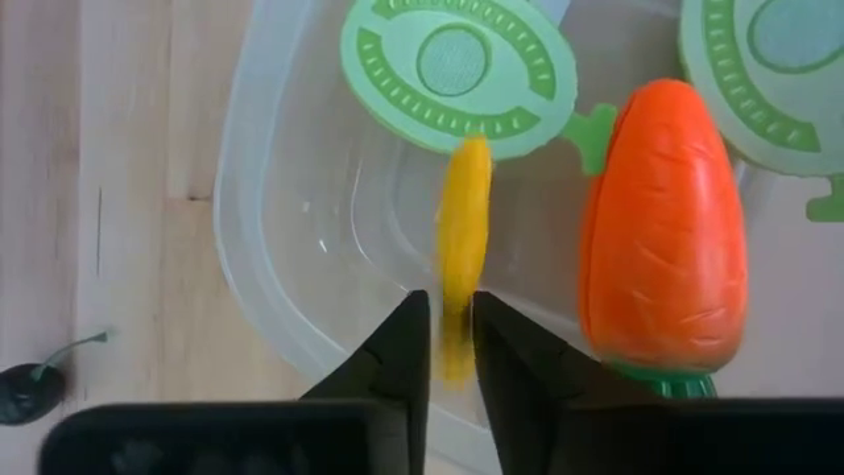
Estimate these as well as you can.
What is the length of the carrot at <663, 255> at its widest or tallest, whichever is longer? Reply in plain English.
About 7.1 centimeters, I think.
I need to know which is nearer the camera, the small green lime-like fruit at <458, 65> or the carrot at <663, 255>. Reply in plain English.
The carrot is the nearer one.
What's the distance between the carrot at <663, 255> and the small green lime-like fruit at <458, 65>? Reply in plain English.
approx 7.2 centimeters
